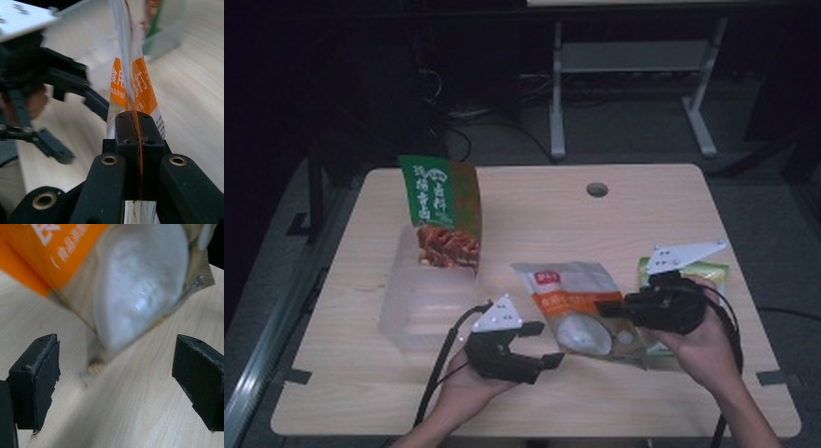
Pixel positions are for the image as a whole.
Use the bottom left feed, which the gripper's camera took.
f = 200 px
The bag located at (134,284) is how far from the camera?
106 mm

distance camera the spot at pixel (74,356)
183 mm

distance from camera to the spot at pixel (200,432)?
168 mm

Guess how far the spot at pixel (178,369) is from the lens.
101 mm

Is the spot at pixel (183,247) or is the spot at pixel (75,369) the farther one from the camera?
the spot at pixel (75,369)

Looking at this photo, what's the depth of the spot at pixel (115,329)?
109 mm

